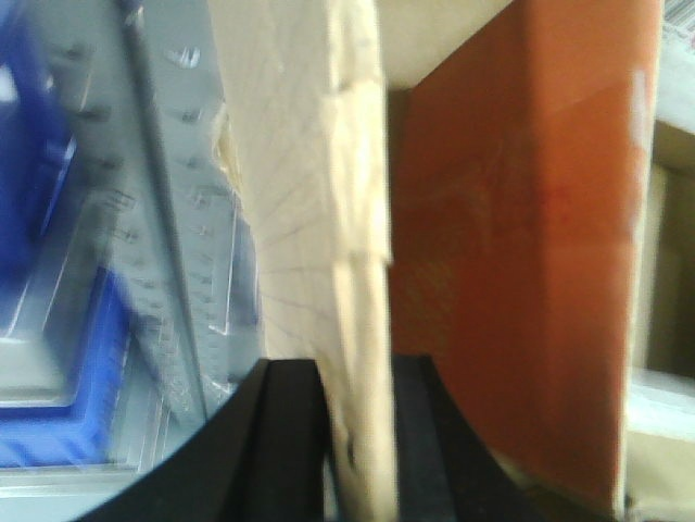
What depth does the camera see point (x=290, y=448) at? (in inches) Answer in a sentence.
The camera depth at point (x=290, y=448) is 3.1 inches.
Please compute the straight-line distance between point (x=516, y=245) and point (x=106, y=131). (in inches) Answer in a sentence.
The actual distance between point (x=516, y=245) and point (x=106, y=131) is close to 10.3 inches.
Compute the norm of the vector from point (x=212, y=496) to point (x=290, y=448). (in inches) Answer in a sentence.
The vector from point (x=212, y=496) to point (x=290, y=448) has a length of 0.6 inches.
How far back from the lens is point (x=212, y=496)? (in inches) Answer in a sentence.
The image puts point (x=212, y=496) at a depth of 2.6 inches.
